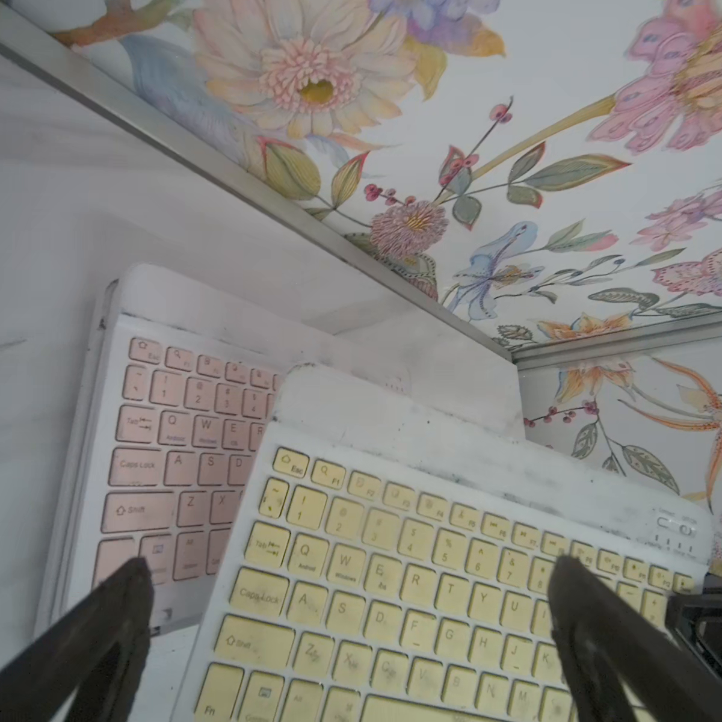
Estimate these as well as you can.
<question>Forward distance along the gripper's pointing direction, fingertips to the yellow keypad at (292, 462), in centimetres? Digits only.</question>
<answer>5.6</answer>
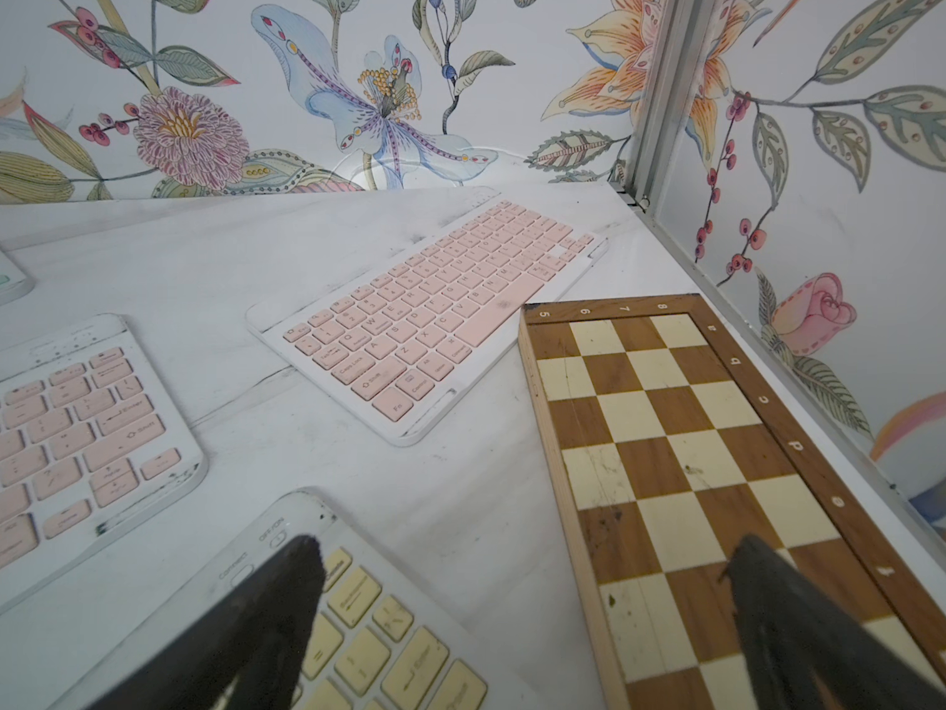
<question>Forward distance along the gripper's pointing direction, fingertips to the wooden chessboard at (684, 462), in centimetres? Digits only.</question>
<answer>8.0</answer>
